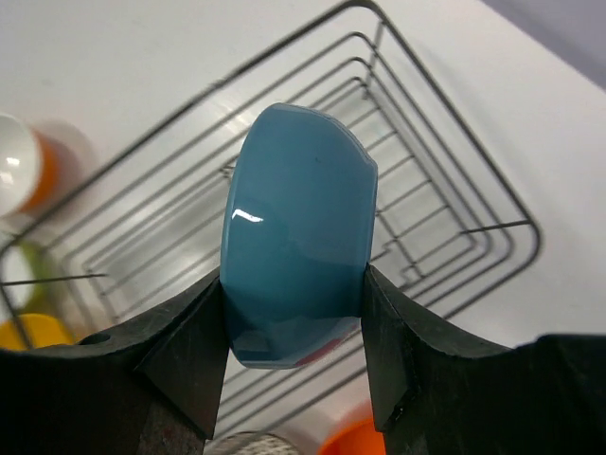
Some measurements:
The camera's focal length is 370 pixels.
[request] Pixel (592, 252) is how far from the camera?
[reply] 36.2 centimetres
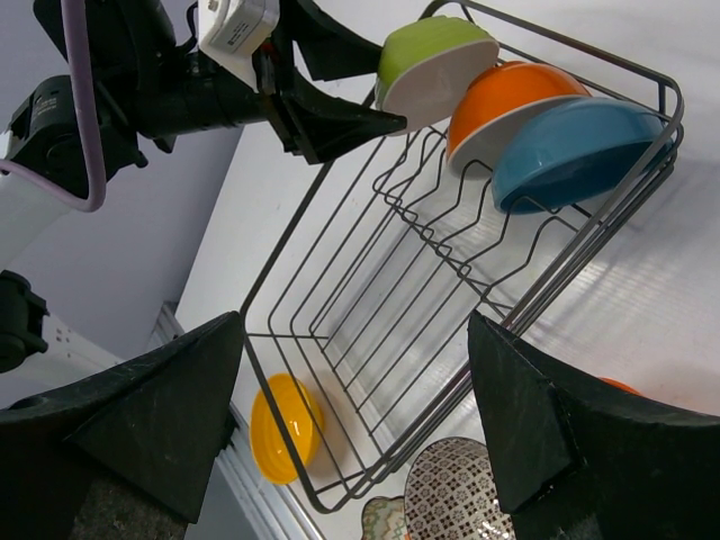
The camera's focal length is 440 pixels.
[request] Pixel (62, 91) is how far from the camera?
[reply] 31.6 centimetres
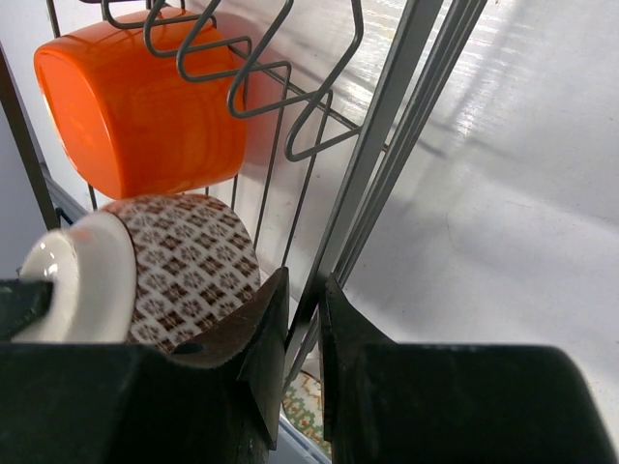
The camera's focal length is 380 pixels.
[request] Pixel (51, 54) is how far from the camera?
[reply] 18.6 centimetres
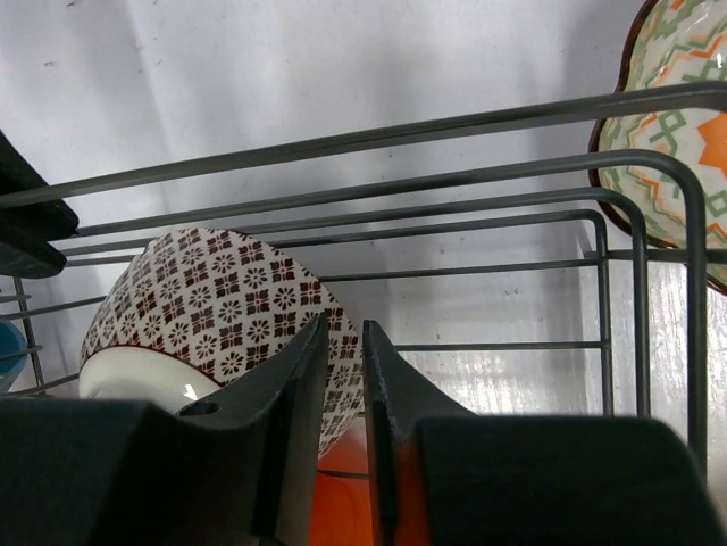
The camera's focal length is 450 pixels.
[request] Pixel (541, 32) is how far from the camera?
[reply] 16.5 centimetres
